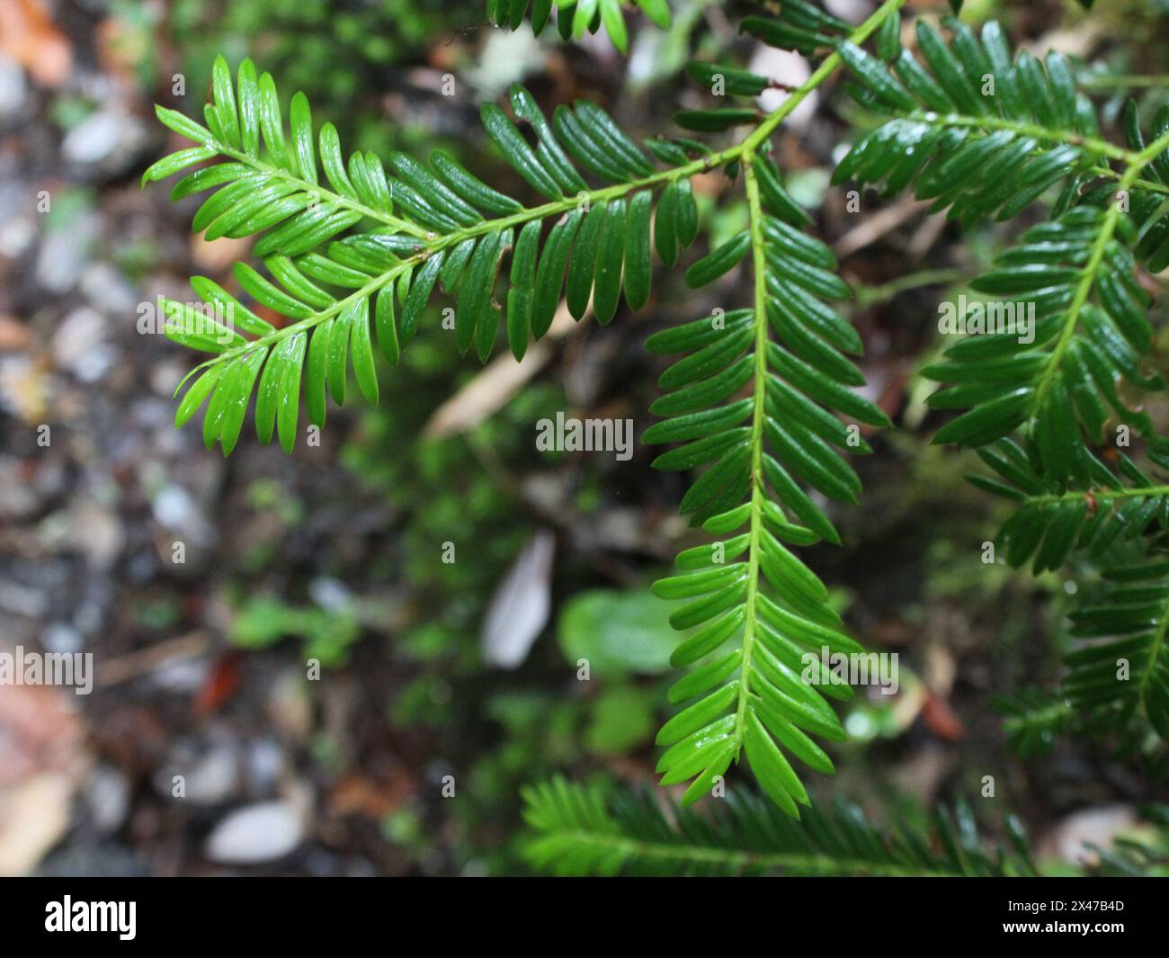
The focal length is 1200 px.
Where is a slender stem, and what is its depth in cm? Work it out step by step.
Position in the image: (758, 440)
Endpoints: (739, 744), (753, 155)
Size in the image = √((753 - 739)² + (744 - 155)²) = 589 px
Physical size ≈ 9.6 cm
Depth = focal length × physical size / size in the image = 1200 × 9.6 / 589 = 19.6 cm
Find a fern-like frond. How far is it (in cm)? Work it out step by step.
Position in the image: (761, 502)
Endpoints: (771, 797), (775, 170)
Size in the image = √((775 - 771)² + (797 - 170)²) = 627 px
Physical size ≈ 10.2 cm
Depth = focal length × physical size / size in the image = 1200 × 10.2 / 627 = 19.5 cm
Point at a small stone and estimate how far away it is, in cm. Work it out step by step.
Position in the image: (256, 834)
Endpoints: (203, 851), (300, 820)
Size in the image = √((300 - 203)² + (851 - 820)²) = 102 px
Physical size ≈ 3.5 cm
Depth = focal length × physical size / size in the image = 1200 × 3.5 / 102 = 41.2 cm
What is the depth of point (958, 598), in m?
0.347
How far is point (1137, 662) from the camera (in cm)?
21.2
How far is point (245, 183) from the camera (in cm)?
19.7
